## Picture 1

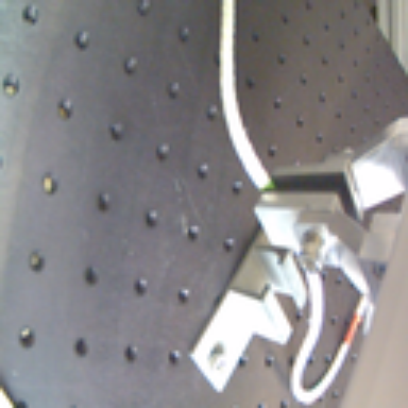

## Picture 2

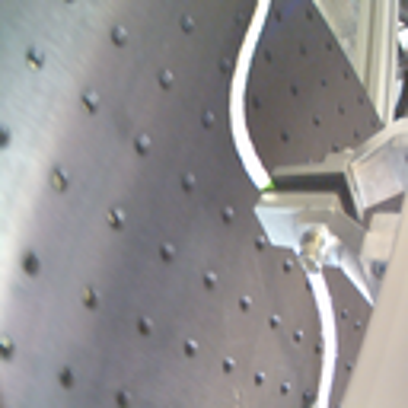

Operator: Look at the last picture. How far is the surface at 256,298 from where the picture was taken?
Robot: The depth is 18.1 centimeters.
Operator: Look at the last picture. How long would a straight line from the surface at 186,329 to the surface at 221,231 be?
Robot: That's roughly 4.1 centimeters.
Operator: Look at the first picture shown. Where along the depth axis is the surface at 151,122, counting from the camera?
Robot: Roughly 16.1 centimeters from the viewpoint.
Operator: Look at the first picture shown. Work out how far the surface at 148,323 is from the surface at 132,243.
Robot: The distance is about 3.1 centimeters.
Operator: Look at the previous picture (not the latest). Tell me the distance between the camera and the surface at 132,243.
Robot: Estimated at 15.6 centimeters.
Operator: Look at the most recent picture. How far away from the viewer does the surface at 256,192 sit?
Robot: 18.4 centimeters, roughly.
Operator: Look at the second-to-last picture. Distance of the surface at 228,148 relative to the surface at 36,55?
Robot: About 10.8 centimeters.
